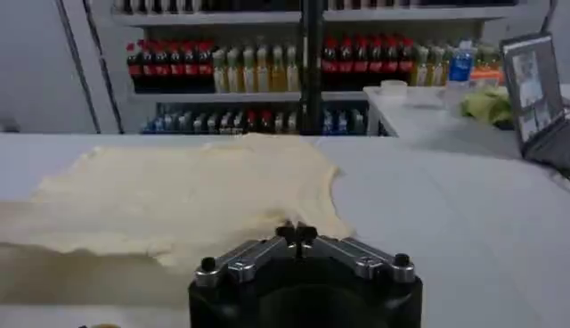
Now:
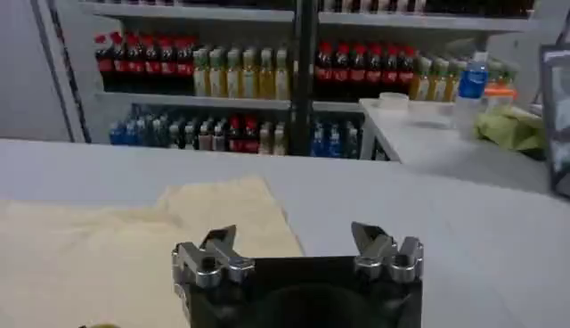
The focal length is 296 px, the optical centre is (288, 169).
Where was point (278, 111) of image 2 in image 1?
[290, 103]
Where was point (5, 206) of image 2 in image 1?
[108, 178]
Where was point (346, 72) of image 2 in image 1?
[350, 64]
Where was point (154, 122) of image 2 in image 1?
[180, 119]
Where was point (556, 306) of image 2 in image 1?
[499, 220]
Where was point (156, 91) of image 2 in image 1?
[181, 90]
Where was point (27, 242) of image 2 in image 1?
[134, 198]
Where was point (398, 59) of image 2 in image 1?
[397, 49]
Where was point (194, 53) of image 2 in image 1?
[213, 55]
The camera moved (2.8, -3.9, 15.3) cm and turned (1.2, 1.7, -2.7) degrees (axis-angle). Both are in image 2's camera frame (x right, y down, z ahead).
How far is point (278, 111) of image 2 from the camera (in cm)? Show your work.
In image 1: (290, 103)
Lens distortion: small
Without the rotation = (290, 103) rotated by (-1.2, -1.7, 2.7) degrees = (284, 109)
Disparity in x = 284 − 278 = 6 px, too small to triangulate
Depth ≈ 152.8 cm
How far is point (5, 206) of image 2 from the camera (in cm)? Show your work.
In image 1: (108, 178)
Lens distortion: small
Without the rotation = (108, 178) rotated by (-1.2, -1.7, 2.7) degrees = (95, 176)
Disparity in x = 95 − 5 = 90 px
Pixels from centre = 95 − 288 = -193 px
Depth = (focal length × move right − pixels from centre × move ahead) ÷ disparity = (296 × 2.8 − (-193) × 15.3) ÷ 90 = (828.8 − (-2952.9)) ÷ 90 = 3781.7 ÷ 90 = 42.0 cm
